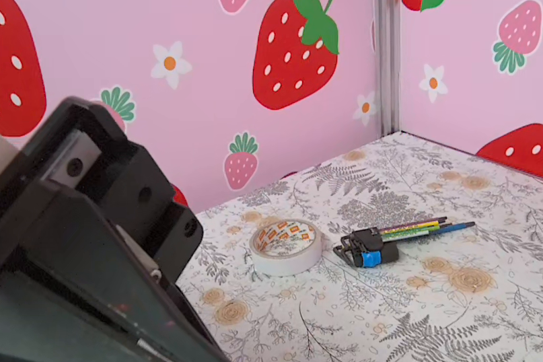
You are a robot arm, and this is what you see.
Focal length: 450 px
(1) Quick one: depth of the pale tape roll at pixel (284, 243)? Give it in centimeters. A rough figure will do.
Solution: 58
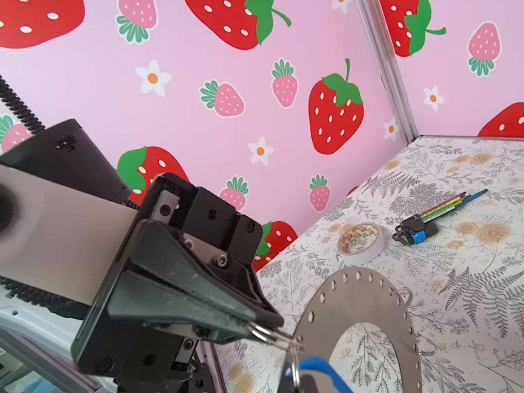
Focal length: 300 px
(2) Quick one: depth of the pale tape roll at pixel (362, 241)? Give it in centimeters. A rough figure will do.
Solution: 59
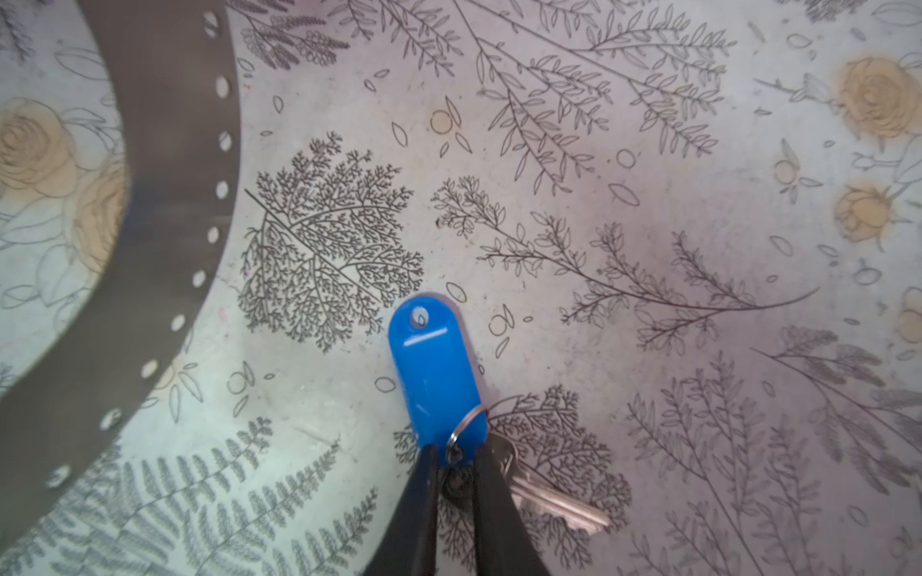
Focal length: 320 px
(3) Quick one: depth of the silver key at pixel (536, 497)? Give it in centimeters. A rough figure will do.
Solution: 10
